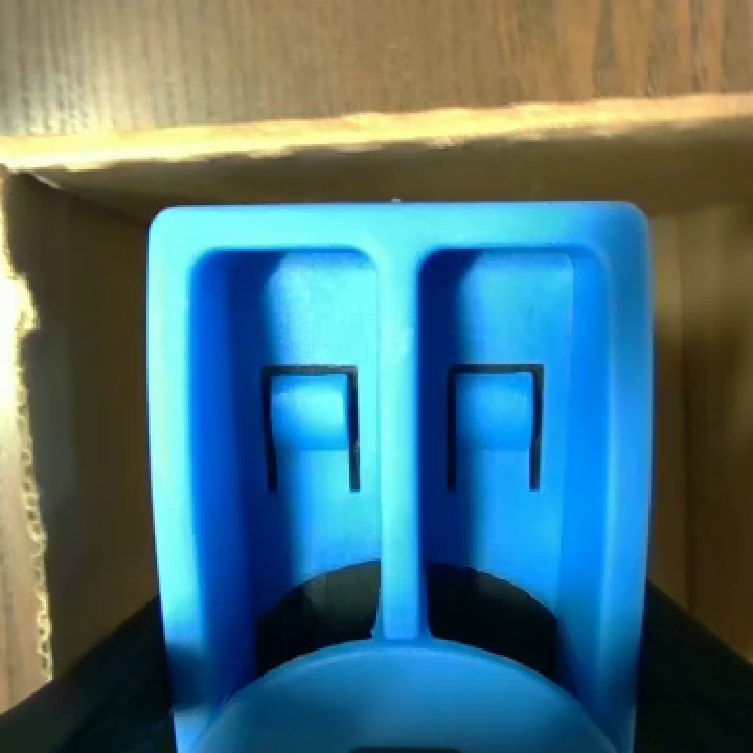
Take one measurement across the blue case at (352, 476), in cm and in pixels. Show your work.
Physical span ~ 5.1 cm
Edge pixels: (153, 476), (649, 476)
Span in the image = 649 - 153 = 496 px
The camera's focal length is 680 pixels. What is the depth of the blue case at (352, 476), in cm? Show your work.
Distance from the camera = focal length * physical span / span in the image = 680 * 5.1 / 496 = 7.0 cm
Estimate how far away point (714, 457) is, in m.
0.178
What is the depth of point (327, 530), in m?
0.081
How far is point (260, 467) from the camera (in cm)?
8.0
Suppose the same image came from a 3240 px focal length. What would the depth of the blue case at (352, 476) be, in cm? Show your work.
Distance from the camera = focal length * physical span / span in the image = 3240 * 5.1 / 496 = 33.3 cm
